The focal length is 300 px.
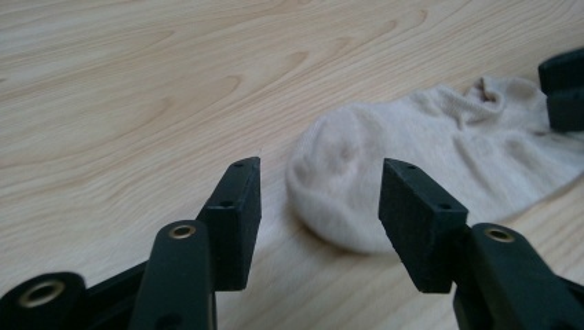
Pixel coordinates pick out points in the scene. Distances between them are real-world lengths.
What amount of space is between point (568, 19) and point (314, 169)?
0.910 feet

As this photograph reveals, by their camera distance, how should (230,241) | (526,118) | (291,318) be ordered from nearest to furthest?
(230,241) → (291,318) → (526,118)

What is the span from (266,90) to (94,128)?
9.4cm

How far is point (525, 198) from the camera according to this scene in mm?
146

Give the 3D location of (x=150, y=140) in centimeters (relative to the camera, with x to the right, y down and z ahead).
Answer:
(-7.2, -1.2, 15.2)

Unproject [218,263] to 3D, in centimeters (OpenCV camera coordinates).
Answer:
(-1.9, 2.5, 7.5)

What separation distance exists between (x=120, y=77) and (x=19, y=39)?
76mm

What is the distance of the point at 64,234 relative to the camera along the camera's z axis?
4.84 inches

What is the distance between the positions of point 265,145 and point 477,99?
0.136 metres

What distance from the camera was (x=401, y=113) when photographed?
0.168 m

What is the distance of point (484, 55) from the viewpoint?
21.2 centimetres

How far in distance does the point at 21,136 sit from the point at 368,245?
0.569 ft

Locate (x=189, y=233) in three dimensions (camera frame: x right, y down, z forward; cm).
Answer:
(-2.3, 1.5, 6.7)

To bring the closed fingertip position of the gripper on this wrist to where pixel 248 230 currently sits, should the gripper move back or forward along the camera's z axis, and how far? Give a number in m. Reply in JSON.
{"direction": "back", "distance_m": 0.031}

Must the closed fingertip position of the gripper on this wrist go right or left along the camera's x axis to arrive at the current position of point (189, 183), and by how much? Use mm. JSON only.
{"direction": "left", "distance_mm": 58}

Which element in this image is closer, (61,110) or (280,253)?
(280,253)

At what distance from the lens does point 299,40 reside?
20.6cm

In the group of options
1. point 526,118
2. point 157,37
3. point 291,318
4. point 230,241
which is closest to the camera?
point 230,241

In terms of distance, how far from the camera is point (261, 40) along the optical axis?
203 mm

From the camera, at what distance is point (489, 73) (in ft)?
0.660

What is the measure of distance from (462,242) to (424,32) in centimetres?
20.3

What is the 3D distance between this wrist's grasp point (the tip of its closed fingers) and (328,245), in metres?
0.031

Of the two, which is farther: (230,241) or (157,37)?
(157,37)

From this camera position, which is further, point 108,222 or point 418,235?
point 108,222

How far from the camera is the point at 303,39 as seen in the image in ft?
0.679

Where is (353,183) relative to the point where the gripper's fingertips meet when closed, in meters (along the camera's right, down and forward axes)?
(0.017, 0.000, 0.015)

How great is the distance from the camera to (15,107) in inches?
6.18
